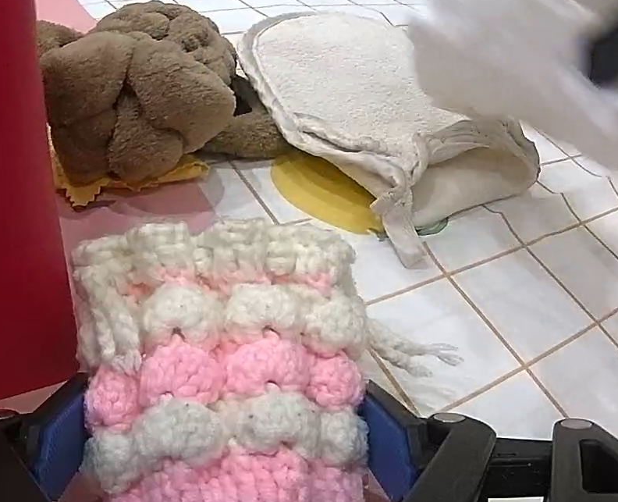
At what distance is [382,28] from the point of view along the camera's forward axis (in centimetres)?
31.4

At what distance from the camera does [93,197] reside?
0.697ft

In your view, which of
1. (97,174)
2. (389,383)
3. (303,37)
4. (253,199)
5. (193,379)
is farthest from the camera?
(303,37)

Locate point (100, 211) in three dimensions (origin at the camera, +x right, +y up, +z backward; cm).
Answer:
(-8.0, 1.5, -21.4)

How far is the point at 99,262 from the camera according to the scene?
0.132m

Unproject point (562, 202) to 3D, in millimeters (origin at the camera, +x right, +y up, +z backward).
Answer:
(130, 24, -275)

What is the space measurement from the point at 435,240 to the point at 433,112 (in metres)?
0.065

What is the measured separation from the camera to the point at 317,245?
0.462 ft

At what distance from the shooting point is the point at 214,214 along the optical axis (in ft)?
0.736

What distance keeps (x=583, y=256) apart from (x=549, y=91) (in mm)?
108

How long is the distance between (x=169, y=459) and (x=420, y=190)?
0.537 ft

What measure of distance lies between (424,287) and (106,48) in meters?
0.146

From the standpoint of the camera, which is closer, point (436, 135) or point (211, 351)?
point (211, 351)

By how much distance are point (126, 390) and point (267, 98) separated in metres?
0.169

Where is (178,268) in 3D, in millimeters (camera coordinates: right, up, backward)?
(-30, -4, -133)

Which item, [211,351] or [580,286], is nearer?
[211,351]

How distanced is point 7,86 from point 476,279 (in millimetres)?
181

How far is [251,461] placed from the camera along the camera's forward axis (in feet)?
0.365

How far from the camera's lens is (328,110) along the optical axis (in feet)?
0.840

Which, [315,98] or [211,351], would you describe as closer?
[211,351]

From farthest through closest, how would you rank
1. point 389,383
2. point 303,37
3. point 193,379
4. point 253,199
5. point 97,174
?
point 303,37
point 253,199
point 97,174
point 389,383
point 193,379

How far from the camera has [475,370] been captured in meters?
0.188

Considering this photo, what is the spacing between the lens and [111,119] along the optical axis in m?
0.197
